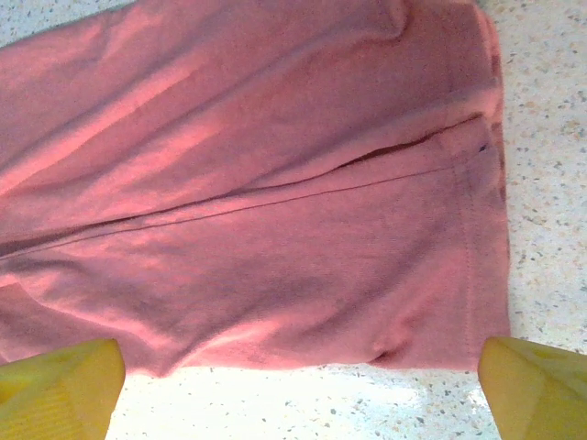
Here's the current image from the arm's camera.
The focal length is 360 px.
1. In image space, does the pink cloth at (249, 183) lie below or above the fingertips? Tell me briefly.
In the 2D image, the pink cloth at (249, 183) is above the fingertips.
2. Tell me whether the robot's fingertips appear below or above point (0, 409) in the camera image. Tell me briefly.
The robot's fingertips appear above point (0, 409) in the camera image.
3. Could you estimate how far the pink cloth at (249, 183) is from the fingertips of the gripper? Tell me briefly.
From the end effector fingertips to the pink cloth at (249, 183) it is 14.2 centimeters.
